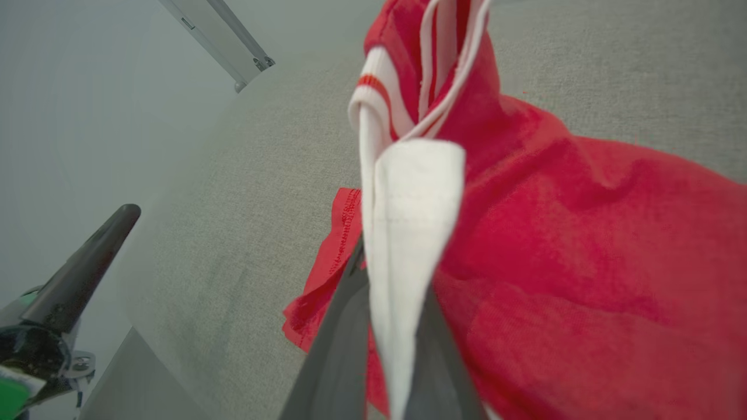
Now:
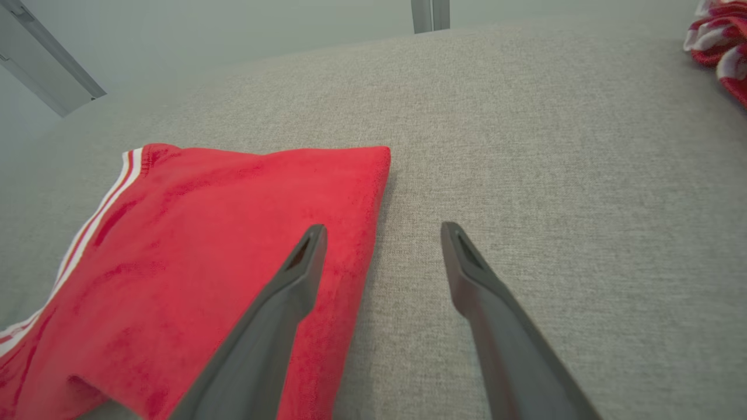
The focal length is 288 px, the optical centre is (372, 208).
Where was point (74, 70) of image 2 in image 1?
[242, 34]
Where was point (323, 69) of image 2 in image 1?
[551, 48]
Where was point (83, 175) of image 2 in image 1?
[288, 160]
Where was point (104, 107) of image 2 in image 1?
[288, 82]
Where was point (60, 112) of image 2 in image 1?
[232, 75]
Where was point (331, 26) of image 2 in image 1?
out of view
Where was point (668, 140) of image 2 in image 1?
out of view
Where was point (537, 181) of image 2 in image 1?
out of view
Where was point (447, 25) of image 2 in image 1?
out of view
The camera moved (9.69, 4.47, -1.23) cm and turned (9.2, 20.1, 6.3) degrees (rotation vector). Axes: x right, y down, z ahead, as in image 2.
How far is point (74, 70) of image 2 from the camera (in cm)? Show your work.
Same point in image 1: (242, 34)
Lens distortion: too large to triangulate
Depth ≈ 79.0 cm
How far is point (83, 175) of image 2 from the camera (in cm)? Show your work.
Same point in image 1: (288, 160)
Lens distortion: too large to triangulate
Depth ≈ 28.2 cm
